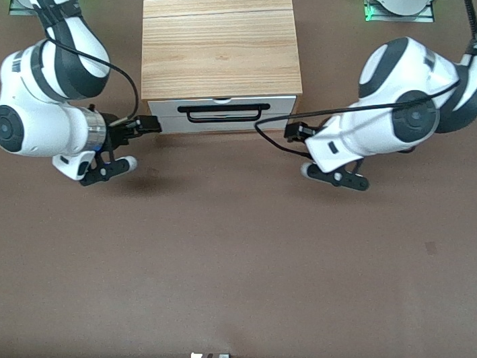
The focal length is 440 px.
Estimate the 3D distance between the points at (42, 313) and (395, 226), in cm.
85.7
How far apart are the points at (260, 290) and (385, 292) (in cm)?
28.7
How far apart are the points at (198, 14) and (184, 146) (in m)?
0.328
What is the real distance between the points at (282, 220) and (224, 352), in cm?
32.9
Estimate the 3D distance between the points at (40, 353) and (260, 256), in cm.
53.8
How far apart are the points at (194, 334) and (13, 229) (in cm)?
50.3
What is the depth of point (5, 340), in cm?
98.1
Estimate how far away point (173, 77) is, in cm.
95.6
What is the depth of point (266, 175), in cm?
110.8
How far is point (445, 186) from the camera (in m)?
1.100
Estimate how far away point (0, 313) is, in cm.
100.3
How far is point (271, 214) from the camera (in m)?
1.077
